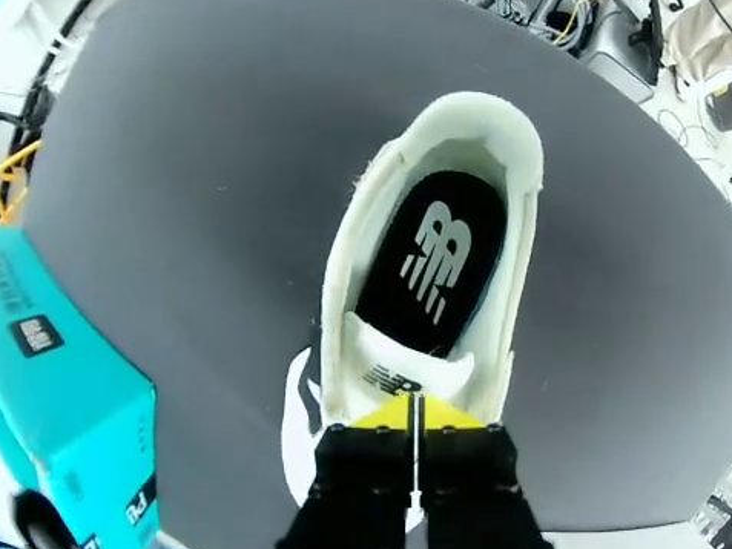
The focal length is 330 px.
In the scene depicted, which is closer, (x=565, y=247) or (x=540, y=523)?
(x=565, y=247)

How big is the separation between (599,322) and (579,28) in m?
0.97

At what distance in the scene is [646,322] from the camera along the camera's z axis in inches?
7.56

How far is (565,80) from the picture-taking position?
0.600ft

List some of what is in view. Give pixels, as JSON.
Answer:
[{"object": "tongue", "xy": [402, 376]}]

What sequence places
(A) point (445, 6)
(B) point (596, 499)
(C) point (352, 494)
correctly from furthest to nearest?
(B) point (596, 499)
(A) point (445, 6)
(C) point (352, 494)

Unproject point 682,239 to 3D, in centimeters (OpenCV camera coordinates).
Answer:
(27.5, -3.3, 18.1)

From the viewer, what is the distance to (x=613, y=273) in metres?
0.19

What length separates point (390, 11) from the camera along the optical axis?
0.19 metres

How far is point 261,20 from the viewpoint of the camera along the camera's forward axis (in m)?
0.20

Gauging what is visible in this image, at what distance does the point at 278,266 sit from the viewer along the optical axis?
0.22 metres

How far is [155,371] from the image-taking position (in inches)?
9.47

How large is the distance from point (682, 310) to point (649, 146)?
0.15 metres

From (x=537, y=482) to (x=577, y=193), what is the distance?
248mm

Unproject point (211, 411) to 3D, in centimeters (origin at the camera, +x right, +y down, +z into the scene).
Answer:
(-13.7, 11.5, 23.7)

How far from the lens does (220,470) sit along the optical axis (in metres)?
0.24

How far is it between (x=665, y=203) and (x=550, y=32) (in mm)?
914

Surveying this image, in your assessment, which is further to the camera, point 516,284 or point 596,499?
point 596,499
